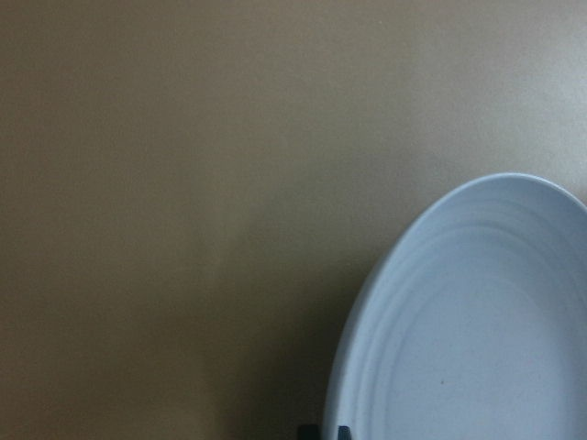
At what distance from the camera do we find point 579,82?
1.008 ft

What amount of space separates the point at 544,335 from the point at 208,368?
0.177 m

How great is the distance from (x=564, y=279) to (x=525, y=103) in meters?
0.121

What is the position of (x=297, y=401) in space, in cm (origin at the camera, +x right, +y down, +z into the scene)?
(0.2, 8.1, 19.2)

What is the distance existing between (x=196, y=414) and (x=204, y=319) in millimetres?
38

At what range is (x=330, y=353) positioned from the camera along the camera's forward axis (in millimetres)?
202

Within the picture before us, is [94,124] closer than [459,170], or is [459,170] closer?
[94,124]

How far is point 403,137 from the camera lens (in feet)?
0.777

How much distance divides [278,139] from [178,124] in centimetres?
4.7

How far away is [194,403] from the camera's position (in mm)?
176

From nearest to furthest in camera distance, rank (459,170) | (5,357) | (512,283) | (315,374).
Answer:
1. (5,357)
2. (315,374)
3. (512,283)
4. (459,170)

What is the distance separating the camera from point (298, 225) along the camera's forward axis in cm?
20.4

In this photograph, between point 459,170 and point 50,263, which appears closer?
point 50,263

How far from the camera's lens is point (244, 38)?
208mm

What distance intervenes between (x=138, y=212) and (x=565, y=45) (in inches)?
12.50

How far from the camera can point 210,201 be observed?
190 millimetres

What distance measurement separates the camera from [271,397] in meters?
0.188

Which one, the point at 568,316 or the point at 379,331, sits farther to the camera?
the point at 568,316

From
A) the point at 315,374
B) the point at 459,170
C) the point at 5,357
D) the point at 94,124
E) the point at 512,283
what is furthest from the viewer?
the point at 459,170

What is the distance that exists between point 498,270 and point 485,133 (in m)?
0.094

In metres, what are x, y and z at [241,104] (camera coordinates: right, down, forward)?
(-0.025, -0.056, 0.202)

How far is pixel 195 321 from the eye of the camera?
0.592ft

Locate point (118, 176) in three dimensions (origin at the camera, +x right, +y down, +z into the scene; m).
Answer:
(-0.072, -0.019, 0.177)
